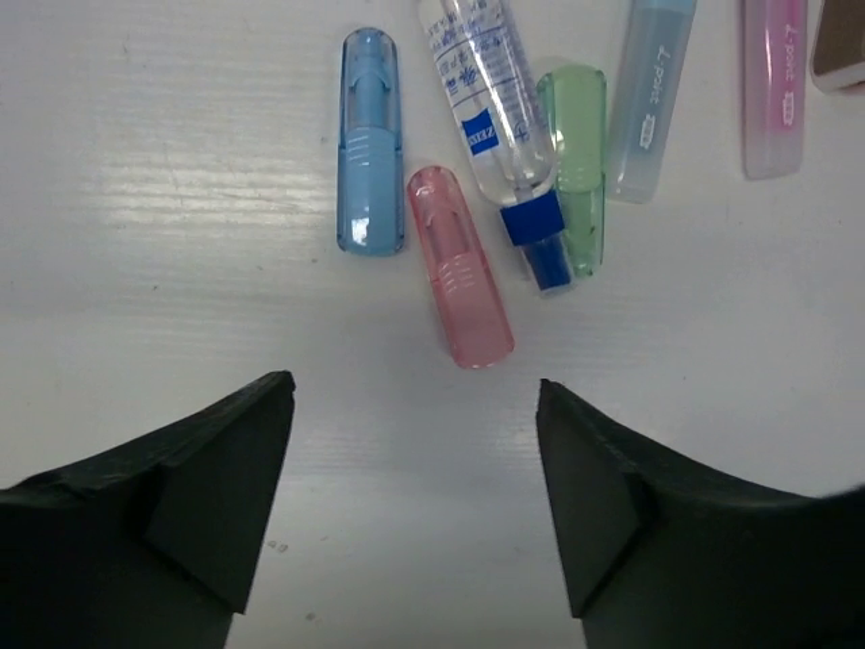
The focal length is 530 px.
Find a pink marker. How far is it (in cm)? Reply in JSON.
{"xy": [469, 304], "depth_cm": 21.8}
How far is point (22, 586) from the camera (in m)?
0.057
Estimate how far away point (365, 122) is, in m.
0.201
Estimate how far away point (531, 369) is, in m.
0.241
